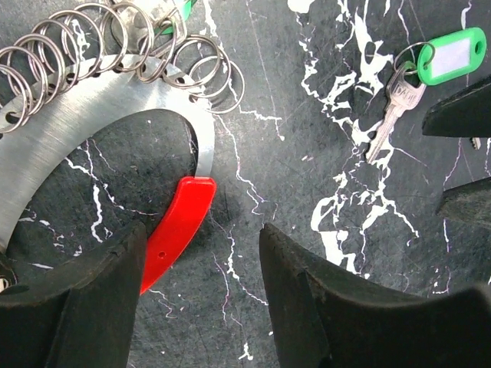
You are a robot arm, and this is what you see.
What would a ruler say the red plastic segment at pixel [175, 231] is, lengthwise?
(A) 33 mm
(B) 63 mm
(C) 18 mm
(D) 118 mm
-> (B)
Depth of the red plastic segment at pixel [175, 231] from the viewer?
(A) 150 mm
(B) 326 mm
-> (A)
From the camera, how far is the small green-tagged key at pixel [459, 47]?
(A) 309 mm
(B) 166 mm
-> (B)
